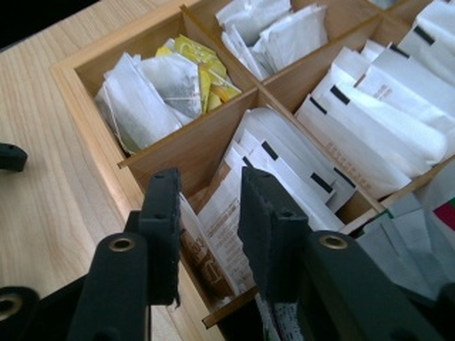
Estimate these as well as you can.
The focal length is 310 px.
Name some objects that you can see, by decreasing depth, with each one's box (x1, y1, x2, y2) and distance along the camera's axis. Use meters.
1. white tea bag: [253, 4, 327, 71]; 0.164 m
2. white tea bag: [222, 26, 269, 81]; 0.158 m
3. white tea bag: [139, 53, 202, 119]; 0.157 m
4. yellow tea packet: [175, 36, 226, 78]; 0.156 m
5. white tea bag: [95, 54, 182, 153]; 0.154 m
6. white paper packet: [198, 144, 255, 294]; 0.154 m
7. wooden compartment box: [53, 0, 435, 327]; 0.149 m

